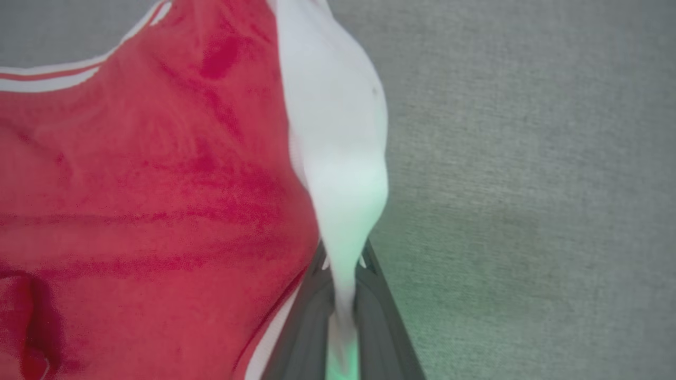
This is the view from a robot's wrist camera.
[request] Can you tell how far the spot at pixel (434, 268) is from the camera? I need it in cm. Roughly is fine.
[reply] The depth is 12cm.
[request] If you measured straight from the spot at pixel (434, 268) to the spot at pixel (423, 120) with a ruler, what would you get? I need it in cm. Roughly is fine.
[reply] They're about 7cm apart.
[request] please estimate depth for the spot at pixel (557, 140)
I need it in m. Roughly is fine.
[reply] Somewhere near 0.12m.
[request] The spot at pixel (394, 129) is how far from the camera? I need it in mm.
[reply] Around 122mm.
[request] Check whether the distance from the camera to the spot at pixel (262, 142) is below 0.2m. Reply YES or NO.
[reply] YES
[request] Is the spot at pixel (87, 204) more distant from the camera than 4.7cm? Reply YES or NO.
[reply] YES
